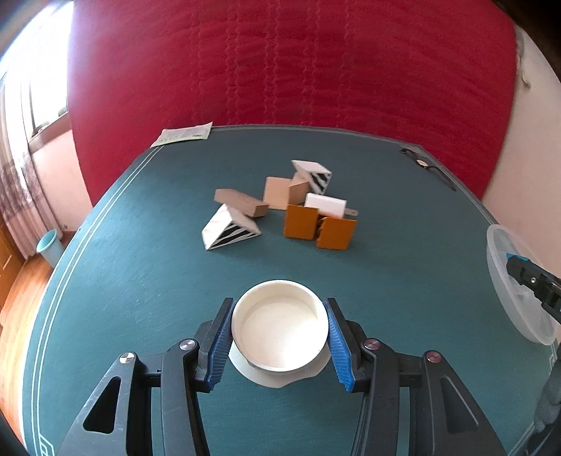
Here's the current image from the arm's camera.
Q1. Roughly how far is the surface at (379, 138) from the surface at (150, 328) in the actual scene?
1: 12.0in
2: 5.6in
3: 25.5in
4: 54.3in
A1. 3: 25.5in

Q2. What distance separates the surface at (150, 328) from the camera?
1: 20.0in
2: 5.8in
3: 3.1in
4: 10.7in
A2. 2: 5.8in

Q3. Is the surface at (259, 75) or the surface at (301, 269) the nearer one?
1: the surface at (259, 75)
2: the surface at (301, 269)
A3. 2: the surface at (301, 269)

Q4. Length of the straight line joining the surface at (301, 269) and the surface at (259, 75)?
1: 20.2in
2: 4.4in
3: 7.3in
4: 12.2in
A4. 1: 20.2in

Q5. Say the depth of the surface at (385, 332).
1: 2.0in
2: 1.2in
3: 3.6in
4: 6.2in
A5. 4: 6.2in

